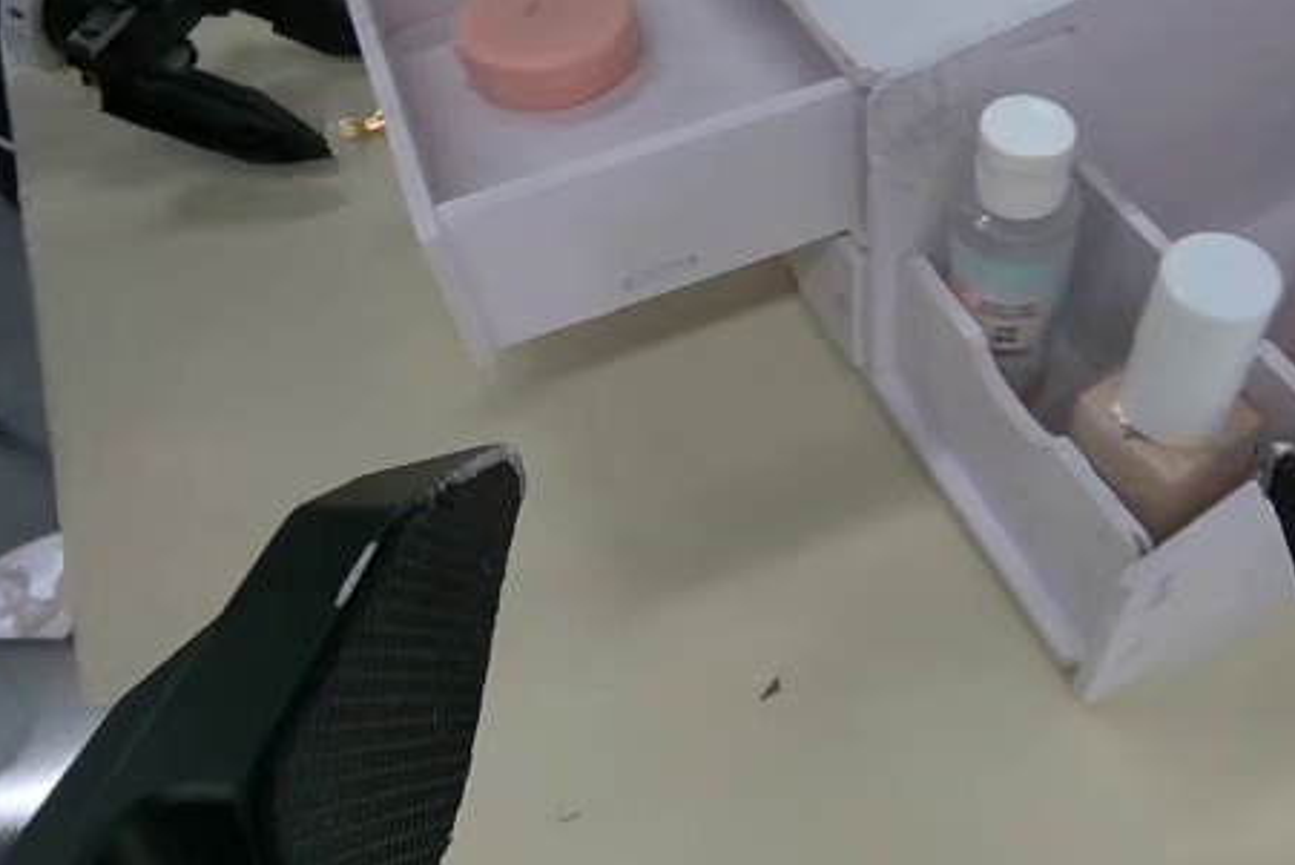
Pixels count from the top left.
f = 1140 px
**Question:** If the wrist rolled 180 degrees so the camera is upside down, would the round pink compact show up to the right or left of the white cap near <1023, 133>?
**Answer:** right

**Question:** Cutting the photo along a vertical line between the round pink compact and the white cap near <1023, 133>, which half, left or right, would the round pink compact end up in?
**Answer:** left

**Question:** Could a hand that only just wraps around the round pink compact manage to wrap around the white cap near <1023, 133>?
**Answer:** yes

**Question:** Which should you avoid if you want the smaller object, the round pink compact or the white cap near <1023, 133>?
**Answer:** the round pink compact

